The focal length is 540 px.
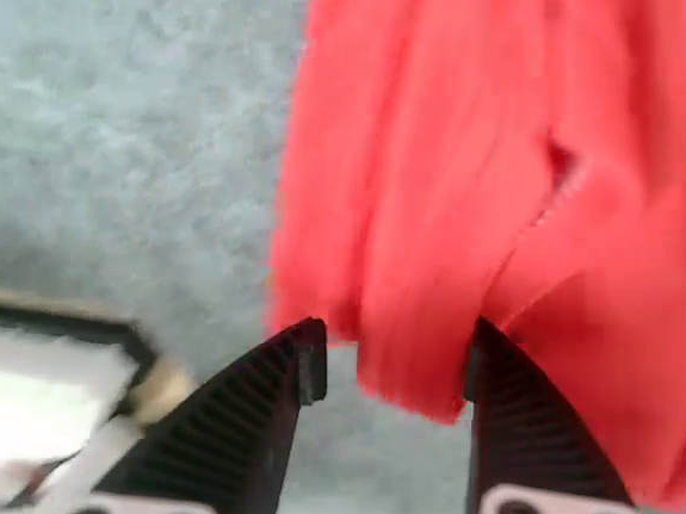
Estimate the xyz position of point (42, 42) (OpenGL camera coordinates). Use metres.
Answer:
(-0.060, 0.043, -0.111)

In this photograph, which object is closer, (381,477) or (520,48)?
(520,48)

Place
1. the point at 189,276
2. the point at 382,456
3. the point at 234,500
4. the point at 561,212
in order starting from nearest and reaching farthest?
the point at 234,500 < the point at 561,212 < the point at 189,276 < the point at 382,456

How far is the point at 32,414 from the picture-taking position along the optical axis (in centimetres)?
15.6

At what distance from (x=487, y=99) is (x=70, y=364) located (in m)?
0.129

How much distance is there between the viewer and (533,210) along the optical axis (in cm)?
10.5

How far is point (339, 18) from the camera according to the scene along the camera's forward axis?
0.310 ft

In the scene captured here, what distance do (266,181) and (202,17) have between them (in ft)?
0.112

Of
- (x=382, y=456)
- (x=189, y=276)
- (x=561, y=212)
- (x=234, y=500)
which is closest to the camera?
(x=234, y=500)

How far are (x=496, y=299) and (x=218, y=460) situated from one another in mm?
63

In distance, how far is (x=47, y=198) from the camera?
0.440 ft

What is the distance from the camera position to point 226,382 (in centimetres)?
10.4

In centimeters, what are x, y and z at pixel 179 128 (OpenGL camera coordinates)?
(-3.4, 2.7, -11.5)

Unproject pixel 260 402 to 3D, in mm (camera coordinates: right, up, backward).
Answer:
(-15, -26, -99)

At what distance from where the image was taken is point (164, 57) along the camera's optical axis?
0.106 m

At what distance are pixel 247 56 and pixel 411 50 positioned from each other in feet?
0.102

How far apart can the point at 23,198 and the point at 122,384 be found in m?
0.056

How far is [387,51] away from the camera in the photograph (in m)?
0.096

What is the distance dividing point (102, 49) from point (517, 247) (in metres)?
0.092

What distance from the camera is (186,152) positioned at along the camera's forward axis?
0.386ft

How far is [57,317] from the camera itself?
15.9 centimetres

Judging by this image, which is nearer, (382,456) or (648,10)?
(648,10)

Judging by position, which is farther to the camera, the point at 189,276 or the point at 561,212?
the point at 189,276
